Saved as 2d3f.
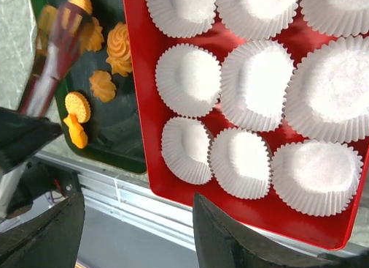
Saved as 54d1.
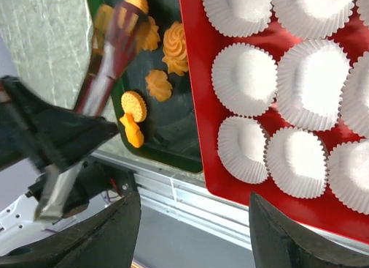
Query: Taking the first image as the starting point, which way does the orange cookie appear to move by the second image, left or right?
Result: Right
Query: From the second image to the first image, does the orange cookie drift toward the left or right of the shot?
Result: Left
